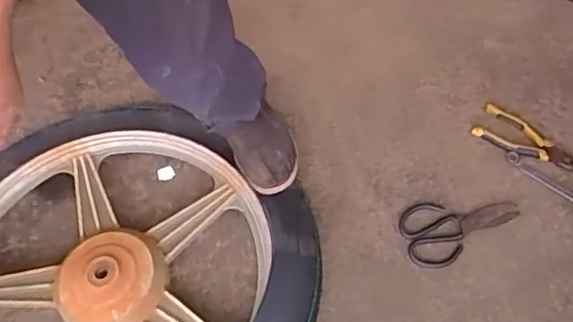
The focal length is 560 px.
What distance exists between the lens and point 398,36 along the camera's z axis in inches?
44.00

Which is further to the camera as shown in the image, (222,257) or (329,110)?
(329,110)

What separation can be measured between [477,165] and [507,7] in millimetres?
412

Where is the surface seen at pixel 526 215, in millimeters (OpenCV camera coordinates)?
(404, 93, 905)

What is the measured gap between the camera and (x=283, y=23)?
111.1cm

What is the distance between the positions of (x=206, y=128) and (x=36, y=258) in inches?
12.91

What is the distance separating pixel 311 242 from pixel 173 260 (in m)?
0.23

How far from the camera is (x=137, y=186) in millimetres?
965

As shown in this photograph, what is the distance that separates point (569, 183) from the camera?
93.3cm

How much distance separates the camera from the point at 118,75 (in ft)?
3.49

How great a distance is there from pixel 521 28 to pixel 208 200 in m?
0.73

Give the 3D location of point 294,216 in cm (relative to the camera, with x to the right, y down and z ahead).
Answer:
(1.4, 8.3, 85.1)

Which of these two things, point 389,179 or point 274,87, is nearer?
point 389,179

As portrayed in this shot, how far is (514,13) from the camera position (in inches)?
44.28

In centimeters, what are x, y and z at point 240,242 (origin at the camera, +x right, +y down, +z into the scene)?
(-7.1, 13.0, 91.7)

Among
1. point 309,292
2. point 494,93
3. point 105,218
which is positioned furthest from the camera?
point 494,93

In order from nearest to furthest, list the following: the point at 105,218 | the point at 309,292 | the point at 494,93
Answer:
1. the point at 309,292
2. the point at 105,218
3. the point at 494,93

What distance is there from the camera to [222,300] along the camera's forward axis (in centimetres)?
87.1

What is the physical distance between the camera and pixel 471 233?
0.88 metres

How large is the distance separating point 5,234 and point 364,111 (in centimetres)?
62.6

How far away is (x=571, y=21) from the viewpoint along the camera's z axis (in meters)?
1.10

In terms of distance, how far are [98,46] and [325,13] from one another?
0.45 meters

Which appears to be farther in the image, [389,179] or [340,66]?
[340,66]
